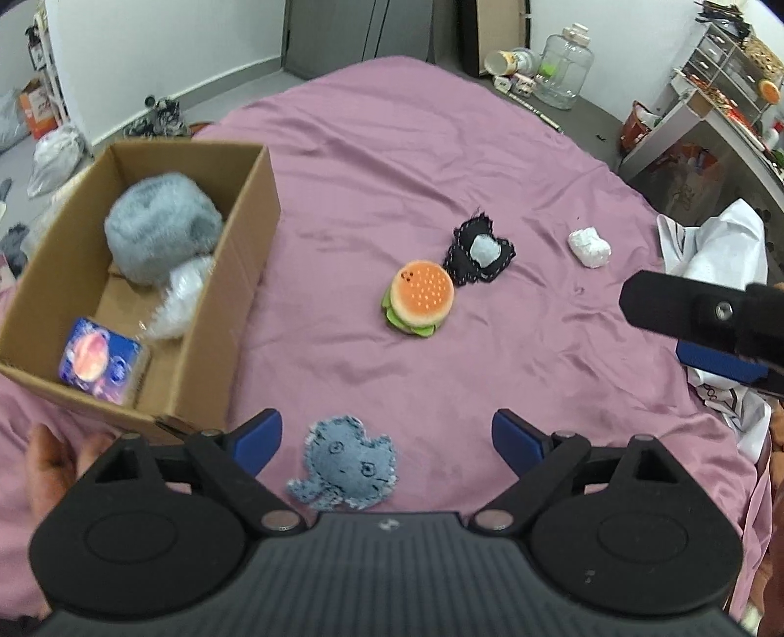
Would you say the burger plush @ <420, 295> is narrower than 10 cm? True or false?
True
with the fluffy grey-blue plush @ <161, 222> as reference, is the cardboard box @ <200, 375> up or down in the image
Down
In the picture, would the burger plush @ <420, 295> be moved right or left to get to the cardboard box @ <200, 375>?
Left
